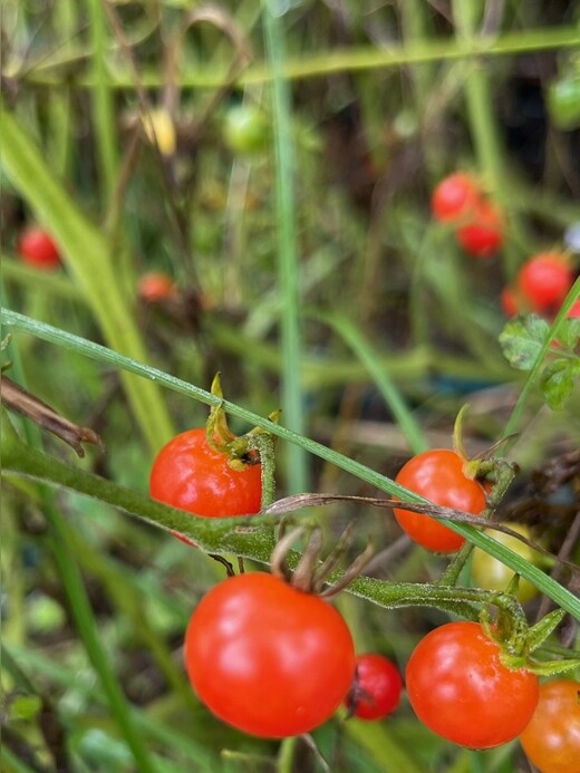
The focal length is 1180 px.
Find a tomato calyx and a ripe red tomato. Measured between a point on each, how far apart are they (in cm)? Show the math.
Tomato calyx: pixel (312, 562), depth ≈ 12.7 cm
Ripe red tomato: pixel (268, 655), depth ≈ 12.6 cm
Difference across the image ≈ 1.1 cm
Depth difference = 12.7 − 12.6 = 0.1 cm
Distance = √(difference across the image² + depth difference²) = √(1.1² + 0.1²) = 1.1 cm
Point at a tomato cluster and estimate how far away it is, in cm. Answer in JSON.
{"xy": [311, 644], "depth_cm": 12.6}
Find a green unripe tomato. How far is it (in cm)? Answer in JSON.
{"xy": [499, 570], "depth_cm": 18.1}
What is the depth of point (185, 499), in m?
0.142
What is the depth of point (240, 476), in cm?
14.3
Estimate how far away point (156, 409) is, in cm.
24.3
